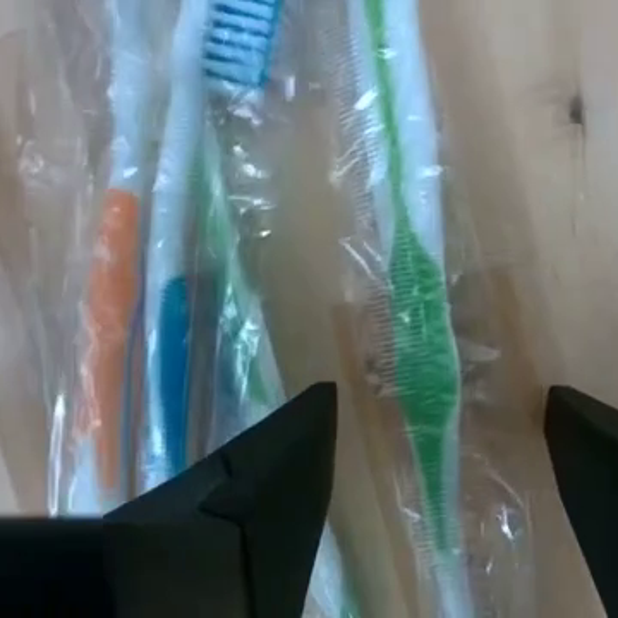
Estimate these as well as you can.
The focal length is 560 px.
Input: Should a rope on the blue-handled toothbrush @ [177, 371] be pulled leftwards to centre it in the frame?
a) yes
b) no
Output: b) no
Input: Which appears later when sweeping across the photo from left to right, the green-handled toothbrush @ [418, 327] or the blue-handled toothbrush @ [177, 371]?
a) the green-handled toothbrush
b) the blue-handled toothbrush
Output: a) the green-handled toothbrush
Input: To slide the orange-handled toothbrush @ [109, 327] toward the green-handled toothbrush @ [418, 327], which way do I push it, left or right, from the camera's view?
a) left
b) right
Output: b) right
